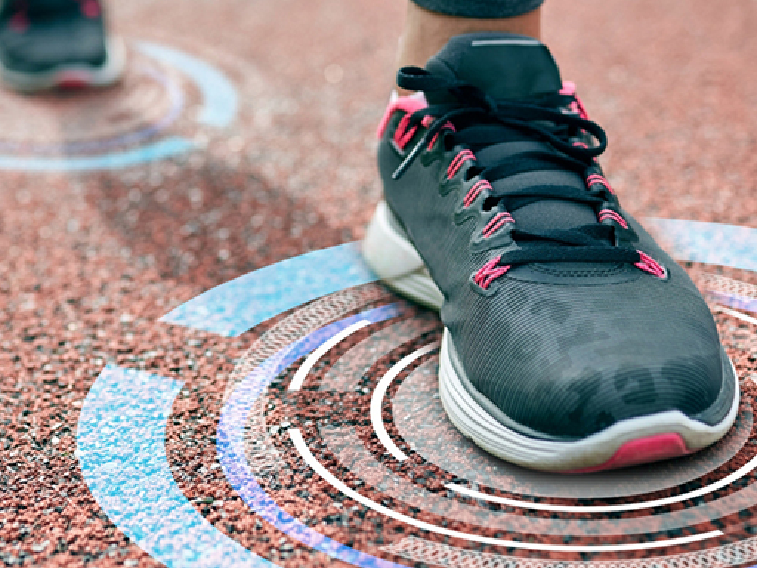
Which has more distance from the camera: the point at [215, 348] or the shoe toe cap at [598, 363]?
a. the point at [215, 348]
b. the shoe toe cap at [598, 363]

a. the point at [215, 348]

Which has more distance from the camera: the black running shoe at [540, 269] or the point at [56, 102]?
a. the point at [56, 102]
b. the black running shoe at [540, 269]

a. the point at [56, 102]

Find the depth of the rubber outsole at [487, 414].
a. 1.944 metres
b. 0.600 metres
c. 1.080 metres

b. 0.600 metres

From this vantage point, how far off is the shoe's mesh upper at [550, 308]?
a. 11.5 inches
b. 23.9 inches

b. 23.9 inches

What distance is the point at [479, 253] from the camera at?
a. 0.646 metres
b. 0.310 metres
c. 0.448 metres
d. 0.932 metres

a. 0.646 metres

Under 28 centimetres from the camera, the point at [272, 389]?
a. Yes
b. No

b. No

